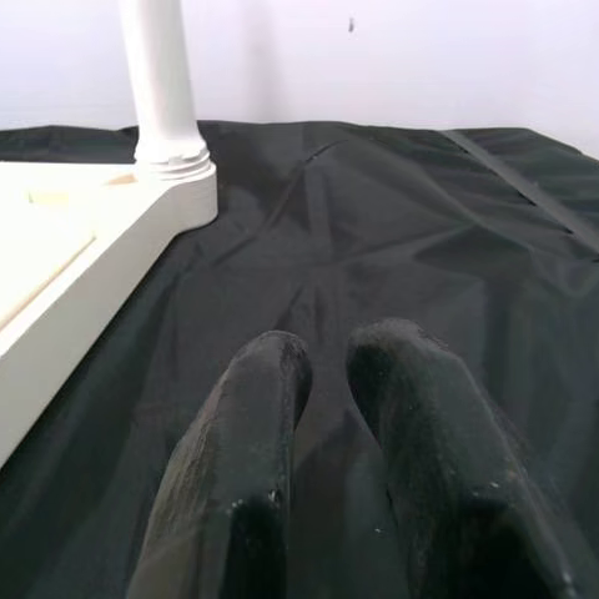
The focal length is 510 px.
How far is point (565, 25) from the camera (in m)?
0.426
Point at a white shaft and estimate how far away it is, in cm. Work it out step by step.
Location: (170, 150)
Opposite edges: (132, 90), (190, 84)
Span in the image = √((190 - 132)² + (90 - 84)²) = 58 px
Actual span ≈ 3.4 cm
Depth = focal length × actual span / span in the image = 510 × 3.4 / 58 = 29.9 cm
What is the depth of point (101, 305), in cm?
22.2
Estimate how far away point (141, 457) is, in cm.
17.3
